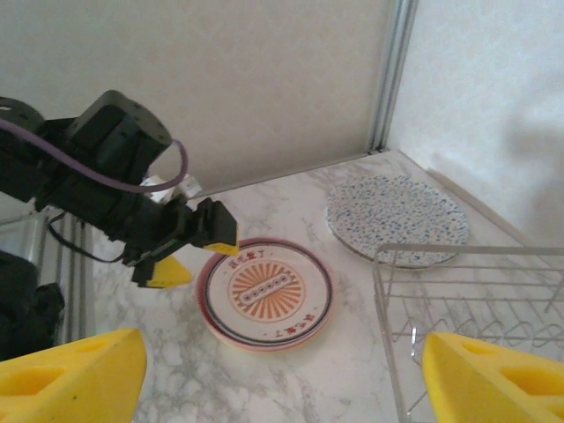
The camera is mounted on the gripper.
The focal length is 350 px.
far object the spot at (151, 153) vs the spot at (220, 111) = spot at (220, 111)
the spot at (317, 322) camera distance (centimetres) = 45.9
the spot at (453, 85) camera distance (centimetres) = 65.8
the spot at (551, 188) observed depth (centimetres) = 53.9
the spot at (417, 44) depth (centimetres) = 71.7
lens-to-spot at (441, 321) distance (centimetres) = 49.4
